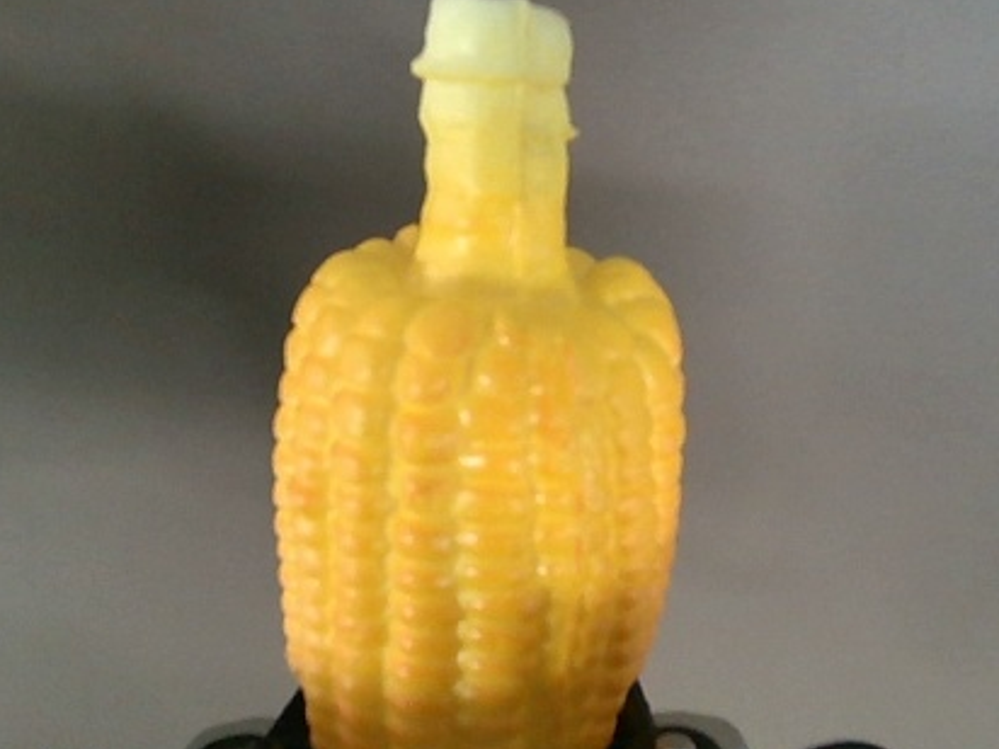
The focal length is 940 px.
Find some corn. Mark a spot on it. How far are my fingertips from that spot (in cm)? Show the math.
Where the fingertips would meet: at (480, 662), depth ≈ 16.4 cm
Corn: at (478, 425), depth ≈ 11.0 cm
Ahead = object depth − fingertip depth = 11.0 − 16.4 = -5.4 cm
Right of the fingertips ≈ 0.3 cm
Down from the fingertips ≈ -4.8 cm
Distance = √(ahead² + right² + down²) = √((-5.4)² + 0.3² + (-4.8)²) = 7.2 cm
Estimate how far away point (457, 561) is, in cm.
11.1
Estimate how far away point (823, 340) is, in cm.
25.8
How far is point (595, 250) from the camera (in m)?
0.260
